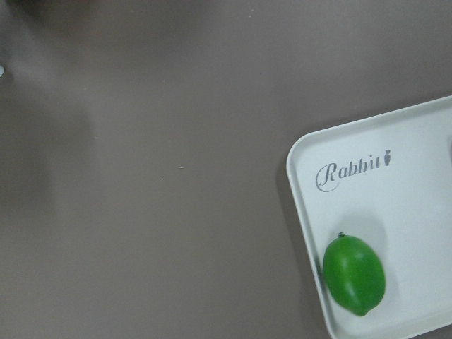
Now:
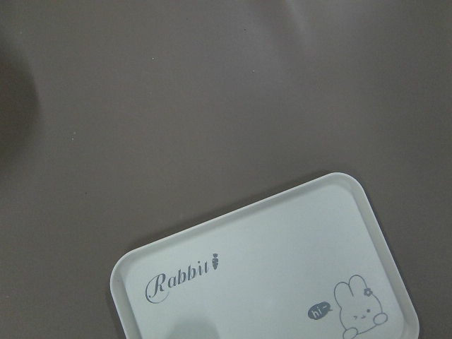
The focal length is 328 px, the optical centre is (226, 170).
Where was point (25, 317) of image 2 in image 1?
[196, 188]
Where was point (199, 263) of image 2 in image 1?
[371, 157]
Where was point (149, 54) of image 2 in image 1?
out of view
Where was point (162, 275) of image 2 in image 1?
[333, 164]
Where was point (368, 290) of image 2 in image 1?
out of view
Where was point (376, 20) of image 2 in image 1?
out of view
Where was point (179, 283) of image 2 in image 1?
[350, 175]
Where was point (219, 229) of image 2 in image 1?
[394, 125]
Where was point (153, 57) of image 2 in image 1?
out of view
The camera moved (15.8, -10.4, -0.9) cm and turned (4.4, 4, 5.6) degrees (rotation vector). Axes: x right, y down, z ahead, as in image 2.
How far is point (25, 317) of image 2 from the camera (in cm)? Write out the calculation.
Match in image 1: (196, 188)
Lens distortion: small
Without the rotation = (196, 188) rotated by (-4.4, -4, -5.6) degrees = (176, 218)
Shift in x = 176 − 25 = 151 px
Pixels from centre = 176 − 226 = -50 px
Depth = (focal length × move right − pixels from centre × move ahead) / shift = (328 × 15.8 − (-50) × (-0.9)) / 151 = (5182.4 − 45) / 151 = 5137.4 / 151 = 34.0 cm
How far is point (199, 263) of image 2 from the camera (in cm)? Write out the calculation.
Match in image 1: (371, 157)
Lens distortion: small
Without the rotation = (371, 157) rotated by (-4.4, -4, -5.6) degrees = (344, 170)
Shift in x = 344 − 199 = 145 px
Pixels from centre = 344 − 226 = 118 px
Depth = (focal length × move right − pixels from centre × move ahead) / shift = (328 × 15.8 − 118 × (-0.9)) / 145 = (5182.4 − (-106.2)) / 145 = 5288.6 / 145 = 36.5 cm
